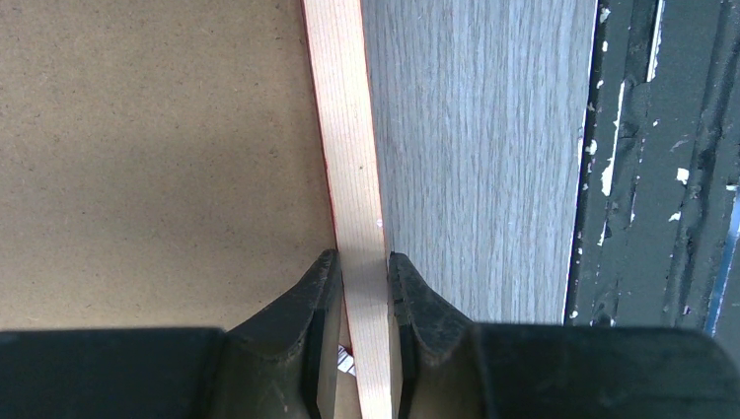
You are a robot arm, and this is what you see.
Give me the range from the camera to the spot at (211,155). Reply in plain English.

I'd say 0.144 meters.

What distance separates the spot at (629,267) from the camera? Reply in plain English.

It's roughly 0.169 meters from the lens.

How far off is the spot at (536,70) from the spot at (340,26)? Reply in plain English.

I'd say 0.067 meters.

